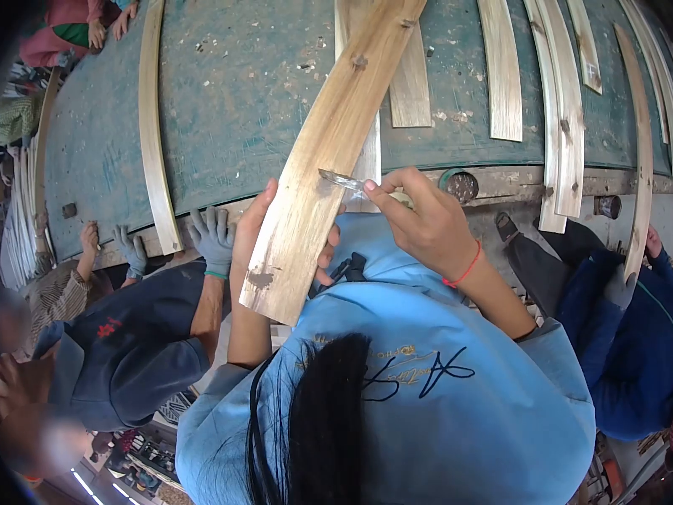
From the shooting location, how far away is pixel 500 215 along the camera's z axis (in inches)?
47.01

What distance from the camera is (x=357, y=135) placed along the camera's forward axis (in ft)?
0.841

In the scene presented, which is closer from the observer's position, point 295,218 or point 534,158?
point 295,218

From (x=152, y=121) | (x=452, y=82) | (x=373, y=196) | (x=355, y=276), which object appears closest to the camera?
(x=373, y=196)

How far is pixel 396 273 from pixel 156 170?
0.561 meters

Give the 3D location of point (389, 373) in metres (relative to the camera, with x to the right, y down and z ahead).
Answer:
(0.046, 0.108, 0.211)

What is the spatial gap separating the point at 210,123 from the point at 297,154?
36.7cm

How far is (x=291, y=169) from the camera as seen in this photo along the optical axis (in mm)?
262

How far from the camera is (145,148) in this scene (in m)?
0.468

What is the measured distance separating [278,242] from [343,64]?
224 millimetres

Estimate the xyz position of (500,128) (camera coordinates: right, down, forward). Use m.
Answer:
(0.295, -0.230, 0.367)

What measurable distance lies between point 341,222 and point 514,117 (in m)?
0.390

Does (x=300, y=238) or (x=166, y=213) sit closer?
(x=300, y=238)

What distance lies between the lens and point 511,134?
0.366 metres

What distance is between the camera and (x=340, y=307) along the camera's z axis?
11.46 inches

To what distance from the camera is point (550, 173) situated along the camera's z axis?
348mm

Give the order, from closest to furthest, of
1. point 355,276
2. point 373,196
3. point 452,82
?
point 373,196
point 355,276
point 452,82

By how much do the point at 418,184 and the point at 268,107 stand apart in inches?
15.20

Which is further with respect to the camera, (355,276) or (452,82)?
(452,82)

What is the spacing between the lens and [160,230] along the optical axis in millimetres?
521

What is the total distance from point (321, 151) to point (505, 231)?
132.6 cm

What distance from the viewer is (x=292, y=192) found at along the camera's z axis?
26.3 cm

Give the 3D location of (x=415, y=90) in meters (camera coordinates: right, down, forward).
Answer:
(0.134, -0.286, 0.378)
